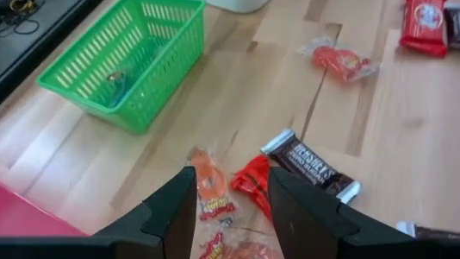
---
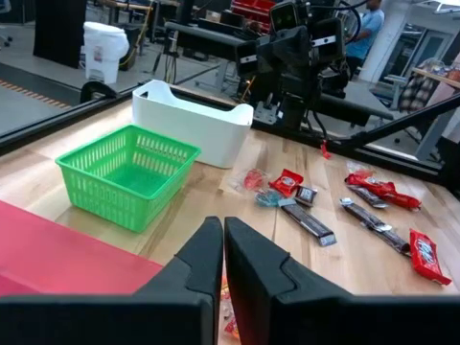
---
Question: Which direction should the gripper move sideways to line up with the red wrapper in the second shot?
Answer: right

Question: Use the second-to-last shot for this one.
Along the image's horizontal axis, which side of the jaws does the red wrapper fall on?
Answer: right

